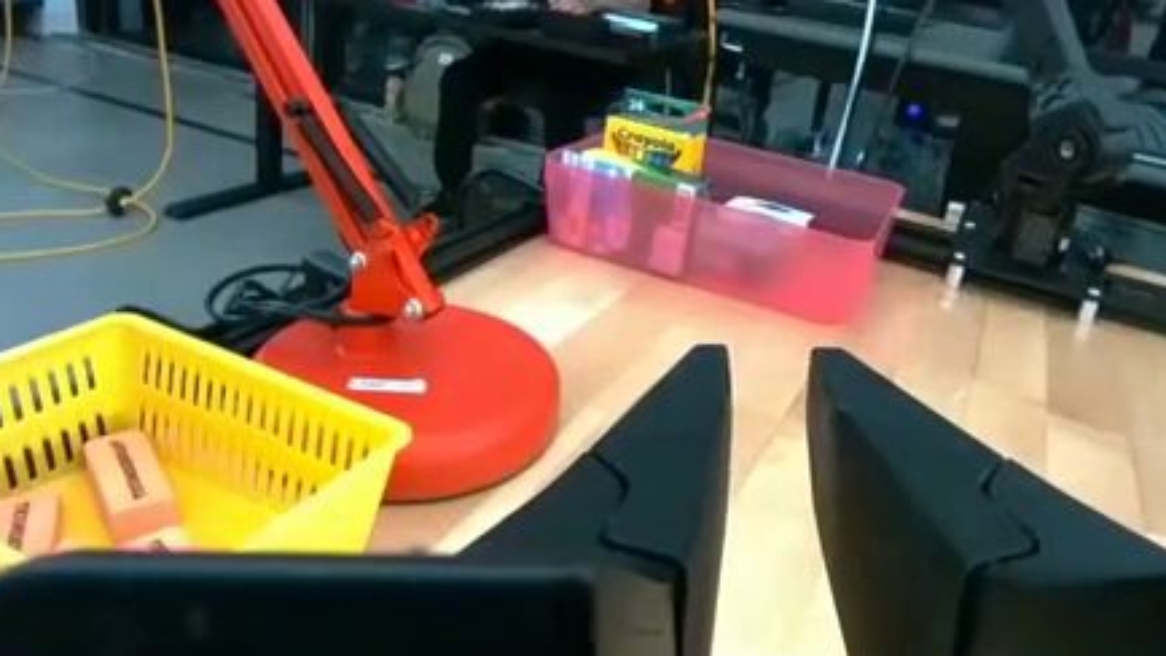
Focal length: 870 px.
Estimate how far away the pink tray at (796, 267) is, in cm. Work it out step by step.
True size ≈ 24.9 cm
Edge pixels: (546, 175), (877, 257)
Size in the image = √((877 - 546)² + (257 - 175)²) = 341 px
Distance = focal length · true size / size in the image = 870 · 24.9 / 341 = 63.5 cm
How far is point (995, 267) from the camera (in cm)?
72.7
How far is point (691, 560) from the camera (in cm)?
6.0
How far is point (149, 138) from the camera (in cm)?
344.8
